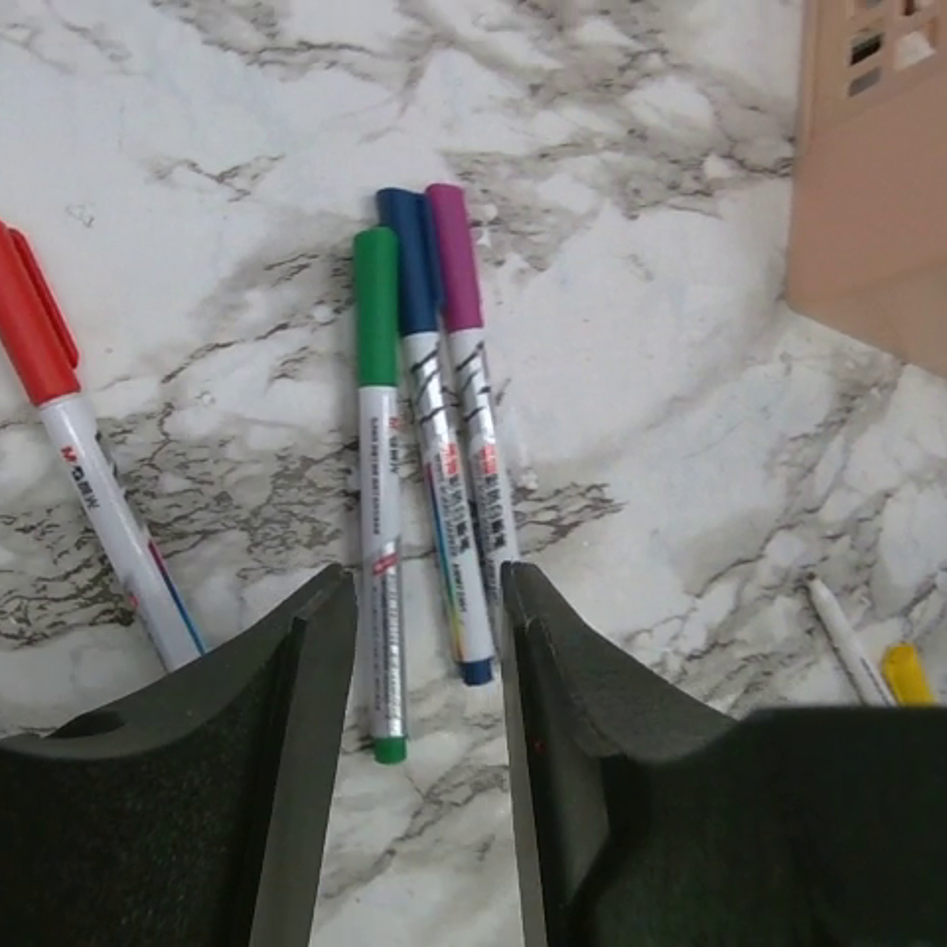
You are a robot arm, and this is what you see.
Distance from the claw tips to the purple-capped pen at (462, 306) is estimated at 99mm.
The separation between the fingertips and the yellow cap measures 256mm.
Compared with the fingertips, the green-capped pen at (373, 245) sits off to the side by 16mm to the left.
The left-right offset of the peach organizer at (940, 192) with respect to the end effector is 167mm to the right.
